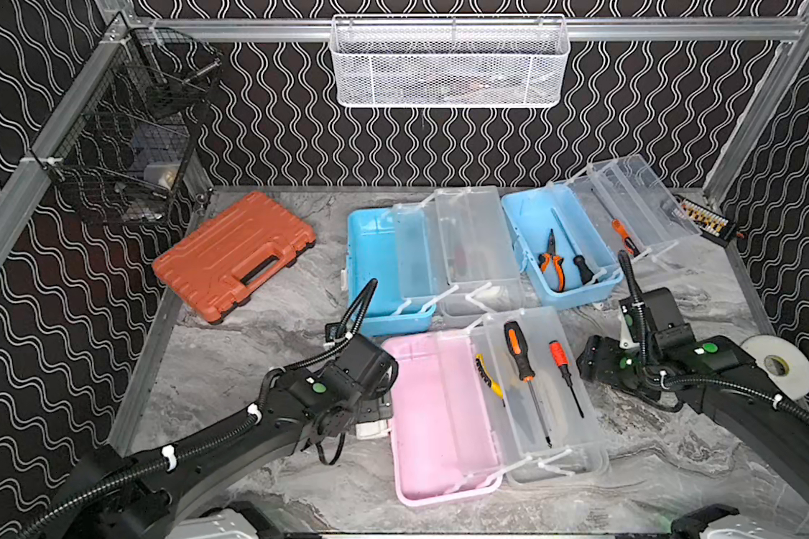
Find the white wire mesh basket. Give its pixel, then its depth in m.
(373, 60), 0.869 m
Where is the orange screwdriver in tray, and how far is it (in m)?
(619, 228), 1.035 m
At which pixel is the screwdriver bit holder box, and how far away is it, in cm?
(713, 224), 113.7 cm
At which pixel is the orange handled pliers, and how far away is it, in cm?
(552, 255), 109.5 cm
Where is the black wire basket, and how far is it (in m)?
(131, 140), 0.919 m
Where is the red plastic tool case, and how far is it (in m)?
(217, 267), 1.028 m
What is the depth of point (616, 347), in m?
0.766
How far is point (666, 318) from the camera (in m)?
0.656
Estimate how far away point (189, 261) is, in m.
1.038
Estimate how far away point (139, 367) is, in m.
1.012
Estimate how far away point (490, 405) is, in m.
0.853
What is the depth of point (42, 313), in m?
0.752
